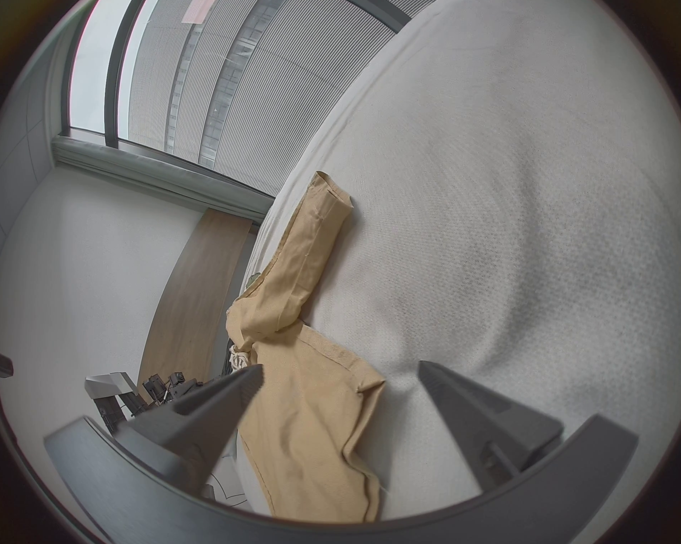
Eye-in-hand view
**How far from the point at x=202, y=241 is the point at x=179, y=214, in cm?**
39.4 centimetres

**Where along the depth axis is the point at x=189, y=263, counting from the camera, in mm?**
1000 millimetres

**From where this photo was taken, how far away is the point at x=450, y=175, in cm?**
9.1 centimetres

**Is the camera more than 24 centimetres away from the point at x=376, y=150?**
no

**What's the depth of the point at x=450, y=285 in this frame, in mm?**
75 millimetres

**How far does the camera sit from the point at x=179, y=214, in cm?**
114.4 centimetres

